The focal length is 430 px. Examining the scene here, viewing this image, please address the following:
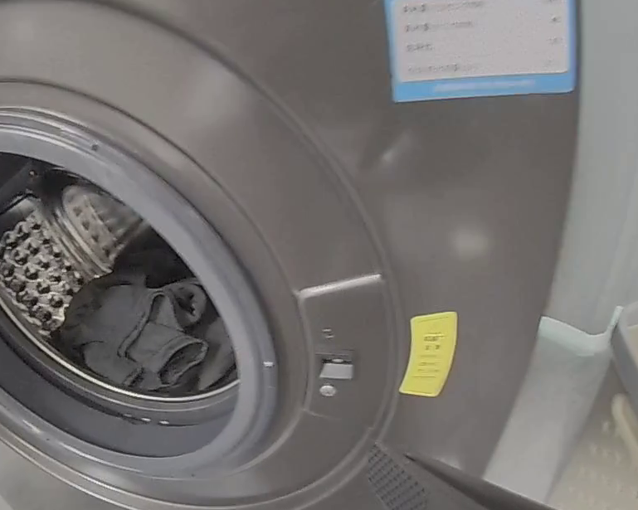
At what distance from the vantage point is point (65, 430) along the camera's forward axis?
342mm

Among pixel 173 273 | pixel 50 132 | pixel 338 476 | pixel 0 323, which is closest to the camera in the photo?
pixel 50 132

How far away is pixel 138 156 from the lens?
0.18 m

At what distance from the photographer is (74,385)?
38.2 centimetres

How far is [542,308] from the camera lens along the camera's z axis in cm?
19.7

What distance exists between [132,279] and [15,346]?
0.492 ft

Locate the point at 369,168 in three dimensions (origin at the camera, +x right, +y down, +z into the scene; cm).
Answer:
(2.0, -3.3, 17.2)

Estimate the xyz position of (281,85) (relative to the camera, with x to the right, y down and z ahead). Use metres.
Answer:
(-0.012, -0.064, 0.157)

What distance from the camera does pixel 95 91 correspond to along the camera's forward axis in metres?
0.17

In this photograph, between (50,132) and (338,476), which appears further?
(338,476)

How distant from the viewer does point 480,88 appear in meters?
0.15

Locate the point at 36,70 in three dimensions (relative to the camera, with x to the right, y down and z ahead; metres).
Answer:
(-0.128, -0.089, 0.162)

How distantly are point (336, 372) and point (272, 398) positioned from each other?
44 millimetres

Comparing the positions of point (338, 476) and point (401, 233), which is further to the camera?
point (338, 476)

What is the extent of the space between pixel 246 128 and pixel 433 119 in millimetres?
72

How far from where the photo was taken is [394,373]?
0.745 feet

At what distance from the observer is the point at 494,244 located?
0.18 m

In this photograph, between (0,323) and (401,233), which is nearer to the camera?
(401,233)

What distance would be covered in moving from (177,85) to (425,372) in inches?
7.04

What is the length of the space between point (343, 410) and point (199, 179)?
0.511ft

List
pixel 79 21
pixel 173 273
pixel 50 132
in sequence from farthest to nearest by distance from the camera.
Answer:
pixel 173 273 > pixel 50 132 > pixel 79 21

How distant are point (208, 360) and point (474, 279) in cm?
32.2

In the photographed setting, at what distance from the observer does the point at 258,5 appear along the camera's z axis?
141mm
